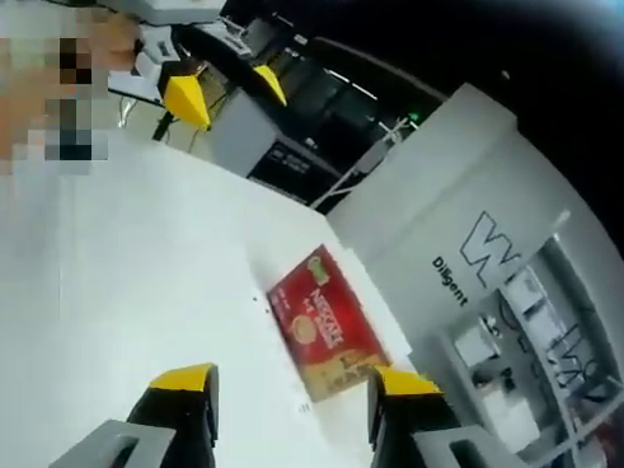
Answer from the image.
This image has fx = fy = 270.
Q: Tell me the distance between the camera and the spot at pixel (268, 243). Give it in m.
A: Looks like 0.69 meters.
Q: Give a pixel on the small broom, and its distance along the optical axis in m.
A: I'd need a view that shows the small broom, and this one doesn't.
